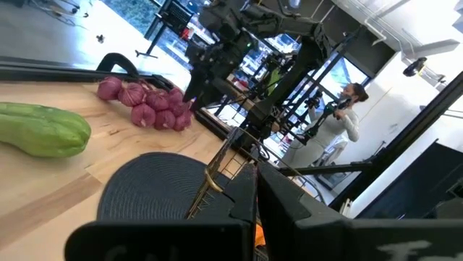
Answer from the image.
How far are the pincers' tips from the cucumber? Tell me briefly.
Looks like 0.267 m.
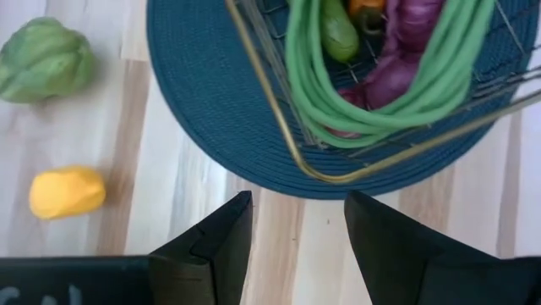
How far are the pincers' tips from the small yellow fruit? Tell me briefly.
Looks like 0.236 m.
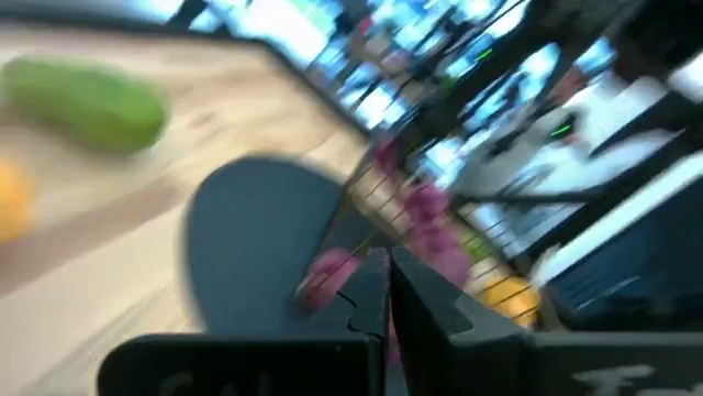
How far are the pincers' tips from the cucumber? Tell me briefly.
Looks like 0.268 m.
